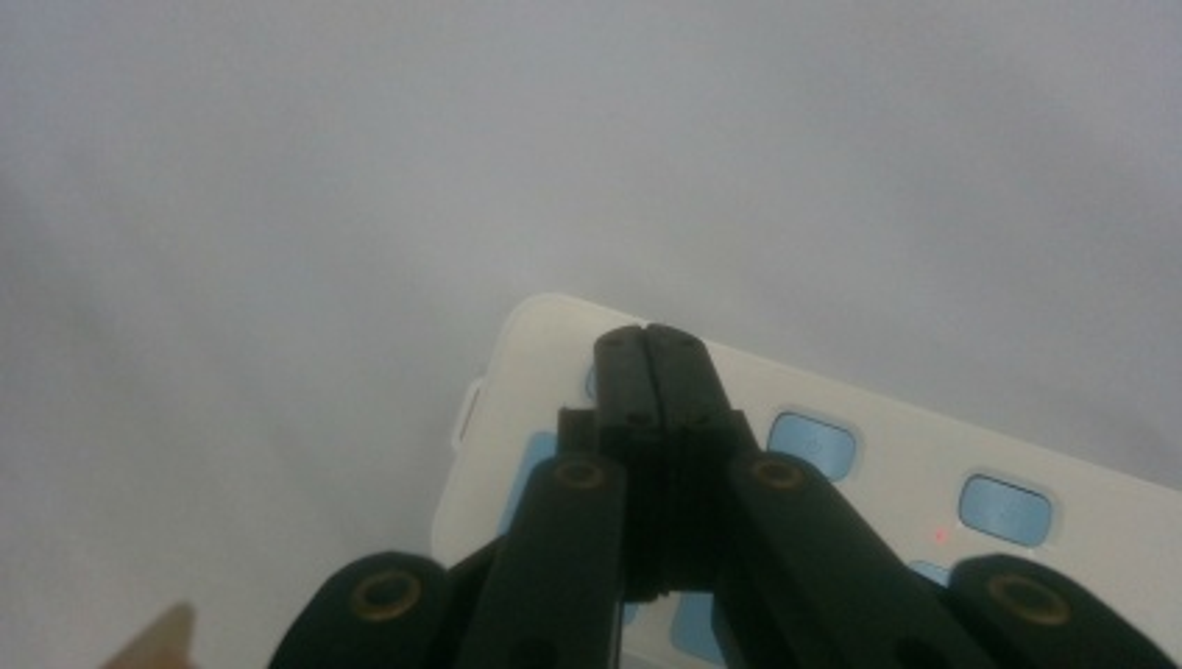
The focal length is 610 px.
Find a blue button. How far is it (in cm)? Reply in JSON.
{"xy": [812, 444], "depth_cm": 13.3}
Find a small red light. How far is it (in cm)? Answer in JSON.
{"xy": [940, 533], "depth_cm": 12.8}
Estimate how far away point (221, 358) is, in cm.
17.6
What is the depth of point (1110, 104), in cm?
16.8
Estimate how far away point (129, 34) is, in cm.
19.2
